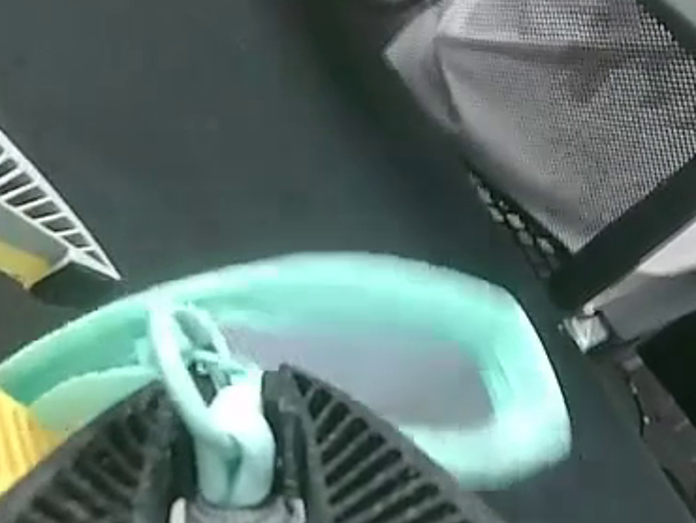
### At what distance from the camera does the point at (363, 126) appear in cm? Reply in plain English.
As far as I can tell, the point at (363, 126) is 56.0 centimeters from the camera.

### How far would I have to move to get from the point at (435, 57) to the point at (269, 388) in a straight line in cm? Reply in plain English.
A straight line from the point at (435, 57) to the point at (269, 388) would be 58.2 centimeters long.

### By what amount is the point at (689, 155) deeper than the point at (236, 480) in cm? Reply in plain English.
Taking the point at (236, 480) as the reference, the point at (689, 155) is farther away by 43.4 centimeters.

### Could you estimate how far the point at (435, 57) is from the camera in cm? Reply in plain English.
Relative to the camera, the point at (435, 57) sits at a depth of 67.2 centimeters.

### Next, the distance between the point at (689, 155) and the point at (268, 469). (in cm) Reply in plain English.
The Euclidean distance from the point at (689, 155) to the point at (268, 469) measures 49.8 centimeters.

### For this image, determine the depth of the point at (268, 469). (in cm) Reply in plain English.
The depth of the point at (268, 469) is 11.9 centimeters.

